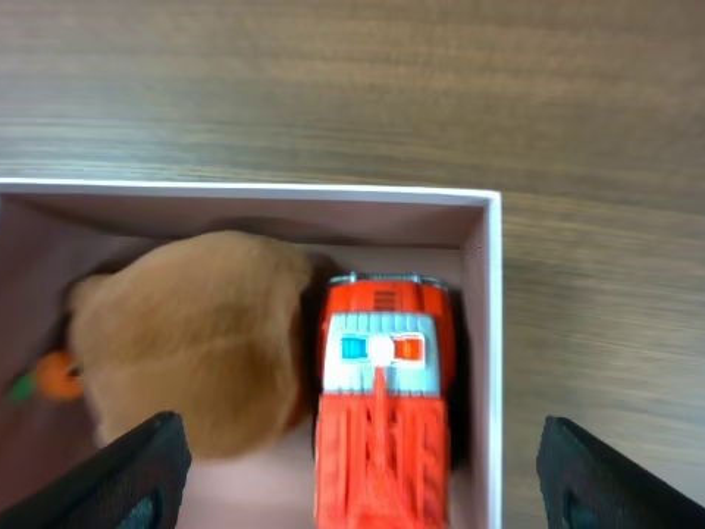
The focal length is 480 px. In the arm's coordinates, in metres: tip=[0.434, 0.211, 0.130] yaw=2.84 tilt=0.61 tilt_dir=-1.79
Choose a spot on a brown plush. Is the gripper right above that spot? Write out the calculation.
Brown plush: pixel (184, 329)
Where the gripper would land: (372, 400)
Gap right in the picture ≈ -0.063 m
Gap up in the picture ≈ 0.023 m
Picture right, in the arm's axes = (cos(yaw), sin(yaw)) = (cos(2.84), sin(2.84)) = (-0.955, 0.297)
Picture up, in the arm's axes = (-sin(yaw), cos(yaw)) = (-0.297, -0.955)
Move = gap right × picture right + gap up × picture up = -0.063 × (-0.955, 0.297) + 0.023 × (-0.297, -0.955) = (0.053, -0.041) m
New position = tip + move = (0.434, 0.211) + (0.053, -0.041) = (0.487, 0.170) m
Distance to move = √(0.053² + (-0.041)²) = 0.067 m
Lined up (within 0.02 m)? 0.067 ≥ 0.02, so no
